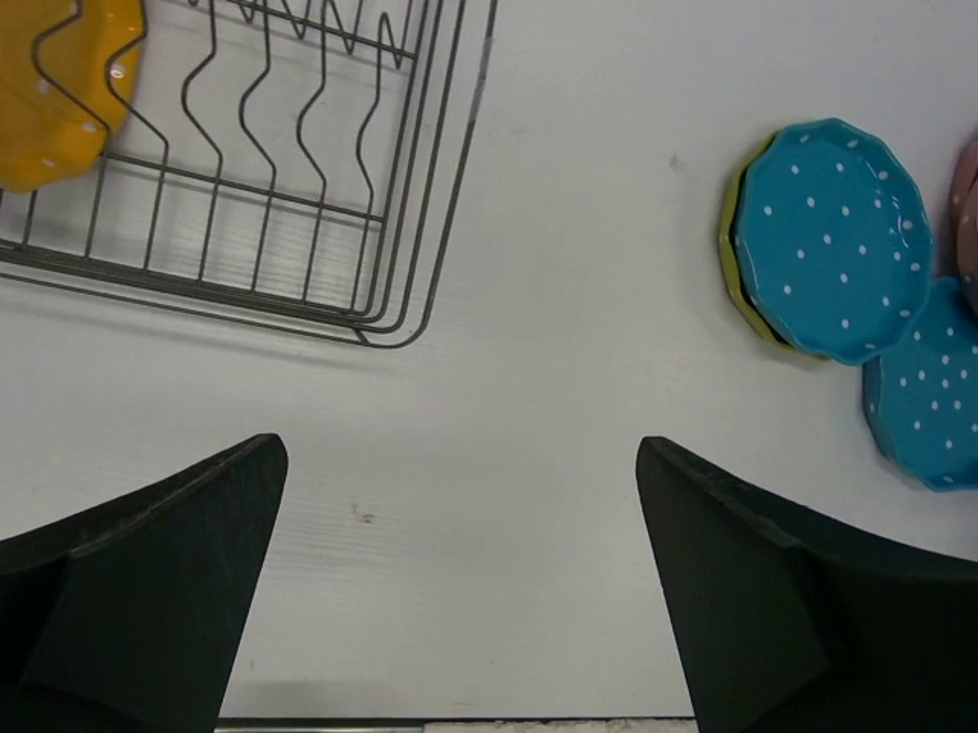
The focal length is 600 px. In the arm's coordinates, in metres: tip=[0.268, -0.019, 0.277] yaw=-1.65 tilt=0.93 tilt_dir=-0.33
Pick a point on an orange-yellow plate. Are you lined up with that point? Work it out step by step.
Orange-yellow plate: pixel (54, 84)
Going straight down, the gripper lands at: (349, 403)
Error right in the picture ≈ -0.158 m
Error up in the picture ≈ 0.169 m
Picture right, in the arm's axes = (cos(yaw), sin(yaw)) = (cos(-1.65), sin(-1.65)) = (-0.079, -0.997)
Picture up, in the arm's axes = (-sin(yaw), cos(yaw)) = (0.997, -0.079)
Move = error right × picture right + error up × picture up = -0.158 × (-0.079, -0.997) + 0.169 × (0.997, -0.079) = (0.181, 0.144) m
Goal = tip + move = (0.268, -0.019) + (0.181, 0.144) = (0.449, 0.125) m
Distance to move = √(0.181² + 0.144²) = 0.231 m
Lined up (within 0.02 m)? 0.231 ≥ 0.02, so no
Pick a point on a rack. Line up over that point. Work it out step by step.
Rack: pixel (307, 184)
Going straight down, the gripper lands at: (349, 403)
Error right in the picture ≈ -0.028 m
Error up in the picture ≈ 0.143 m
Picture right, in the arm's axes = (cos(yaw), sin(yaw)) = (cos(-1.65), sin(-1.65)) = (-0.079, -0.997)
Picture up, in the arm's axes = (-sin(yaw), cos(yaw)) = (0.997, -0.079)
Move = error right × picture right + error up × picture up = -0.028 × (-0.079, -0.997) + 0.143 × (0.997, -0.079) = (0.145, 0.017) m
Goal = tip + move = (0.268, -0.019) + (0.145, 0.017) = (0.413, -0.002) m
Distance to move = √(0.145² + 0.017²) = 0.146 m
Already lined up (within 0.02 m)? 0.146 ≥ 0.02, so no
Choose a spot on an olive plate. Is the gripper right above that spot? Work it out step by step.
Olive plate: pixel (731, 263)
Going straight down, the gripper lands at: (349, 403)
Error right in the picture ≈ 0.285 m
Error up in the picture ≈ 0.108 m
Picture right, in the arm's axes = (cos(yaw), sin(yaw)) = (cos(-1.65), sin(-1.65)) = (-0.079, -0.997)
Picture up, in the arm's axes = (-sin(yaw), cos(yaw)) = (0.997, -0.079)
Move = error right × picture right + error up × picture up = 0.285 × (-0.079, -0.997) + 0.108 × (0.997, -0.079) = (0.085, -0.293) m
Goal = tip + move = (0.268, -0.019) + (0.085, -0.293) = (0.353, -0.312) m
Distance to move = √(0.085² + (-0.293)²) = 0.305 m
Lined up (within 0.02 m)? 0.305 ≥ 0.02, so no
